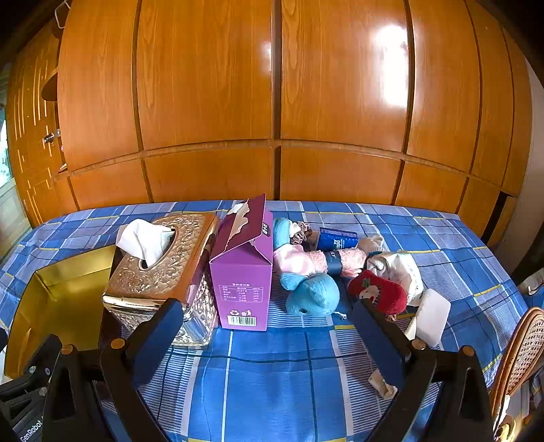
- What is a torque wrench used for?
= It is used to tighten a nut or bolt to a set amount of torque.
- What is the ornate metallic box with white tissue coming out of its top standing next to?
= It is standing next to a purple box.
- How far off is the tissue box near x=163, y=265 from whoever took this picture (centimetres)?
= 20
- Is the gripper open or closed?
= Open
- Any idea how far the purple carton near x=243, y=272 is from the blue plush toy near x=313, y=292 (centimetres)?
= 9
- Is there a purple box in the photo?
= Yes, there is
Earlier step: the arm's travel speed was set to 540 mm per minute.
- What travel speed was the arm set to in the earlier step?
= 540 mm per minute
